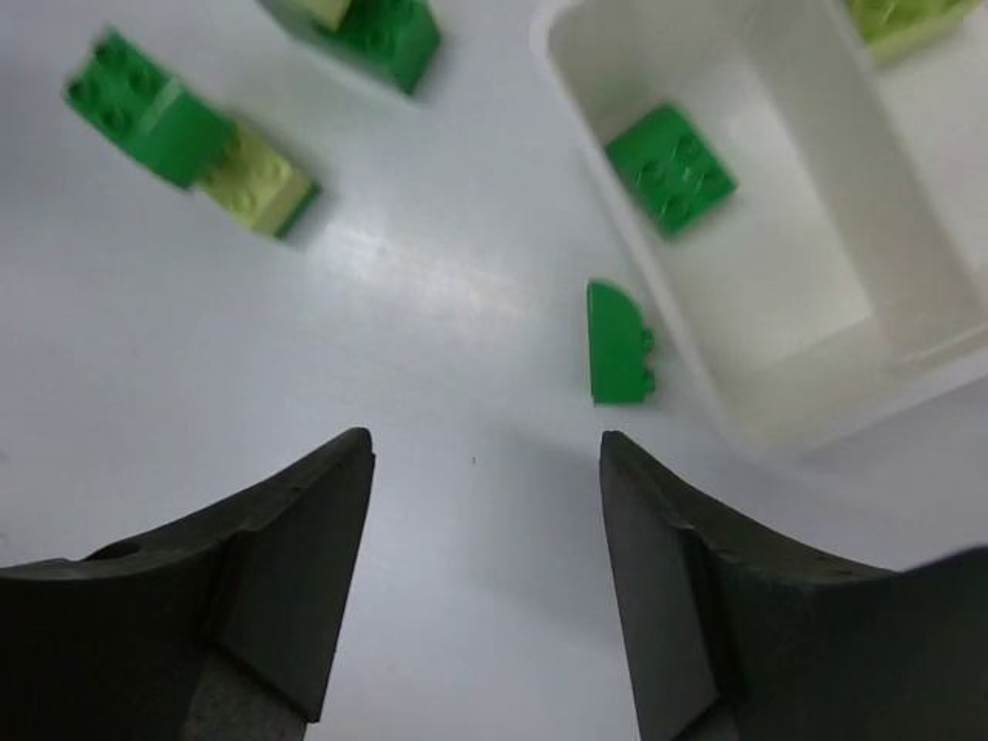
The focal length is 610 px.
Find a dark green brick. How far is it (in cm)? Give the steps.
Position in the image: (670, 167)
Edges: (634, 122), (702, 214)
Span in the image = √((702 - 634)² + (214 - 122)²) = 114 px
True span ≈ 4.2 cm
Depth = focal length × true span / span in the image = 610 × 4.2 / 114 = 22.5 cm
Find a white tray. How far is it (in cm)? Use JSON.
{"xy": [803, 425], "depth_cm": 16.8}
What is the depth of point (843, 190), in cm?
23.8
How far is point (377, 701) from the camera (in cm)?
27.5
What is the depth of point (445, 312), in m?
0.266
